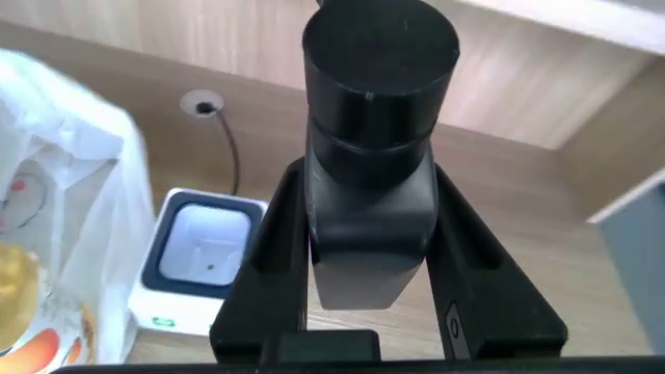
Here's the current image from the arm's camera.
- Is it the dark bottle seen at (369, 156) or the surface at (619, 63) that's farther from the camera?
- the surface at (619, 63)
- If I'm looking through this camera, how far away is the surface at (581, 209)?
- 49.9 cm
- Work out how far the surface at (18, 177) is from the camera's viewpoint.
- 35.8 cm
